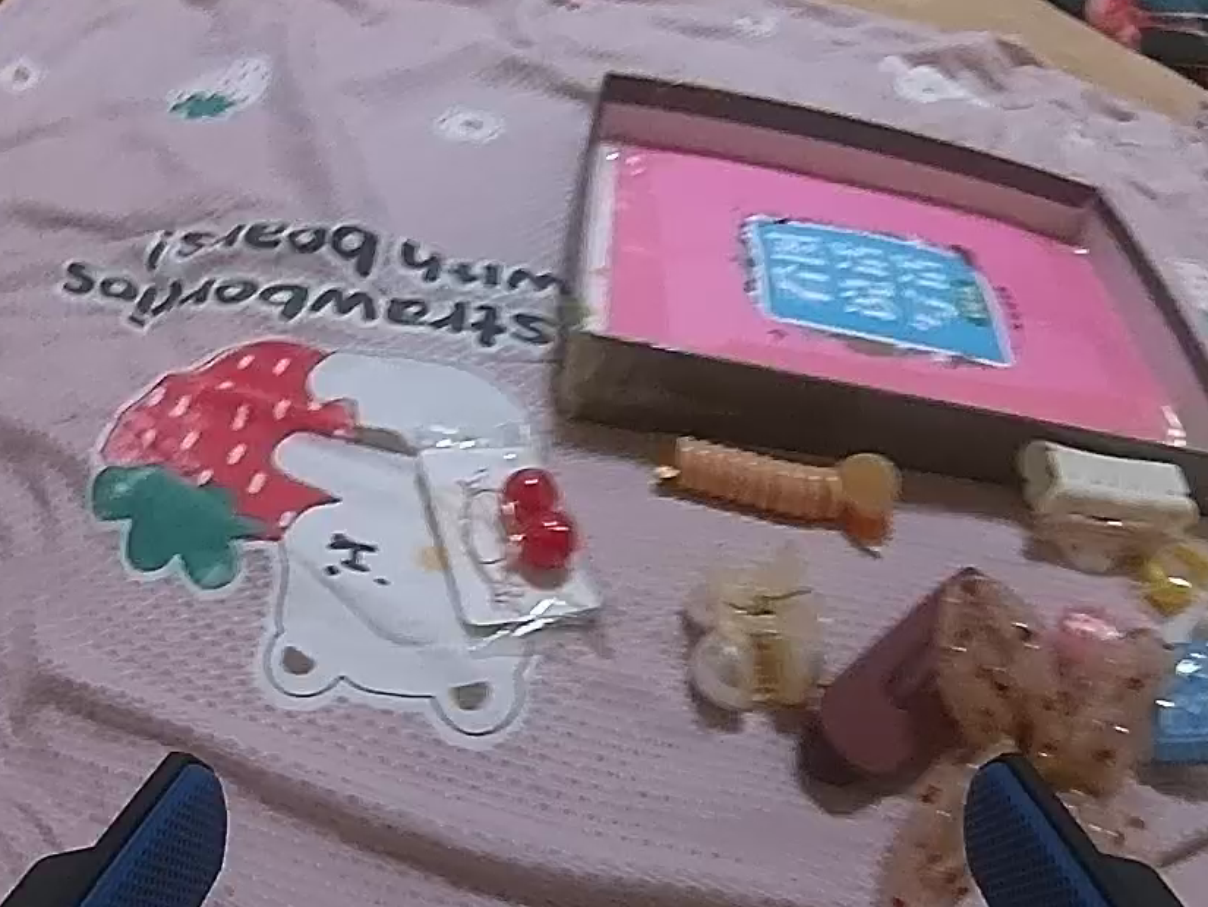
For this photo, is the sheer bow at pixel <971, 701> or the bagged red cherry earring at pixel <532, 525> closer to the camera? The sheer bow, by the look of it.
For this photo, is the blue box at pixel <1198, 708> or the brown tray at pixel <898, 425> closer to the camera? The blue box, by the look of it.
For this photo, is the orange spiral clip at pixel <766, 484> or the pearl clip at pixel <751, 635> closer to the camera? The pearl clip, by the look of it.
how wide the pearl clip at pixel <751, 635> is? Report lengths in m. About 0.035 metres.
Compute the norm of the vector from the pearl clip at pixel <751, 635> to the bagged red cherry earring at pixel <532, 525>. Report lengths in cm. Roughly 7.1 centimetres in a straight line.
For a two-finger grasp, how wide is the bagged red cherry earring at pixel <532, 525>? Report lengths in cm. Something like 3.9 centimetres.
